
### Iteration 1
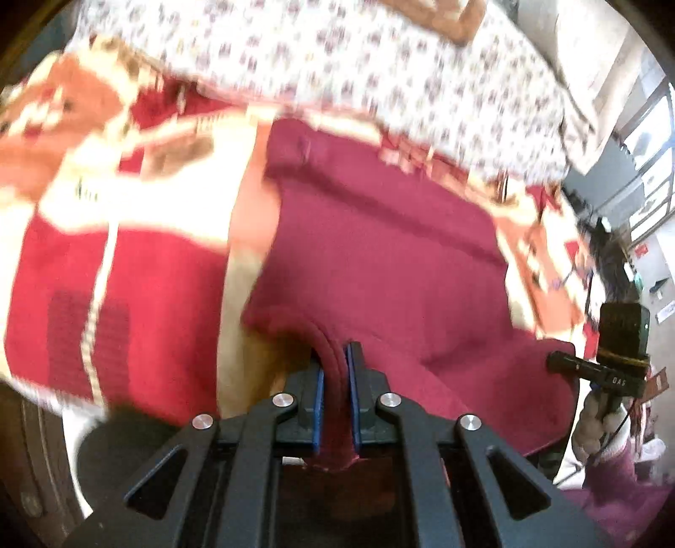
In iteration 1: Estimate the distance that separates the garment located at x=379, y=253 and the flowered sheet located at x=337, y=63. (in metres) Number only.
0.411
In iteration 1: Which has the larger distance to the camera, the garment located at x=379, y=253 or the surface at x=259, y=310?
garment located at x=379, y=253

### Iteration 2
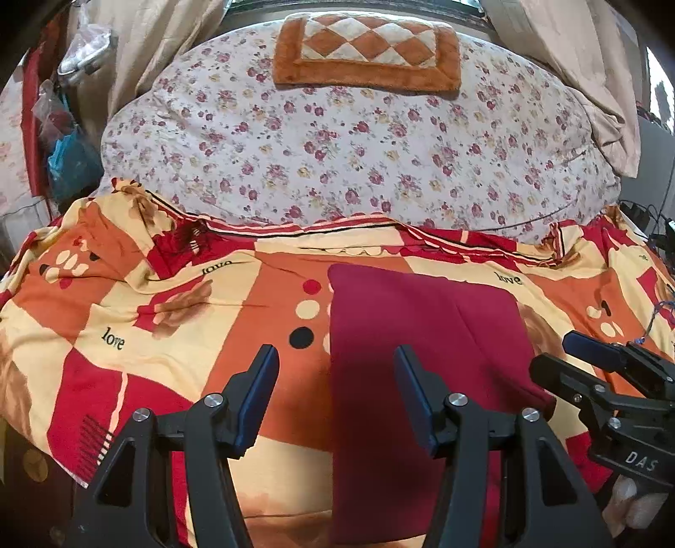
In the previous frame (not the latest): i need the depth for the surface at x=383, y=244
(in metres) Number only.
0.289
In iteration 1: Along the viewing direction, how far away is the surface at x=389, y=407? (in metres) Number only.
0.073
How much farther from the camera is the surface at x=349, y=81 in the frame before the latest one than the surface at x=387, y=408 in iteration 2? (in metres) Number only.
0.232
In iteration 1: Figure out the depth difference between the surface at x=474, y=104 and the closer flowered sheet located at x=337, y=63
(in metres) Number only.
0.112
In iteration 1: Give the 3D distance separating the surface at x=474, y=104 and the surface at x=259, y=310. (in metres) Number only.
0.703
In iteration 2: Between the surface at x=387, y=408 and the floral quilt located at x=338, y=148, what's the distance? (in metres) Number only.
0.452
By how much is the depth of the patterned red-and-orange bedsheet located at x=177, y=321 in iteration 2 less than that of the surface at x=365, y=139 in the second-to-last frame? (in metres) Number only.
0.160
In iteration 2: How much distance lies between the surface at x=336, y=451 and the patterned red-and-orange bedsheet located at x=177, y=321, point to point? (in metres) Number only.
0.265
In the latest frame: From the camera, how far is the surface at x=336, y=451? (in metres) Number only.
0.156
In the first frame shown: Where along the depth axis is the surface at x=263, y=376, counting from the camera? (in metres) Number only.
0.186
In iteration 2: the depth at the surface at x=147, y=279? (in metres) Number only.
0.370
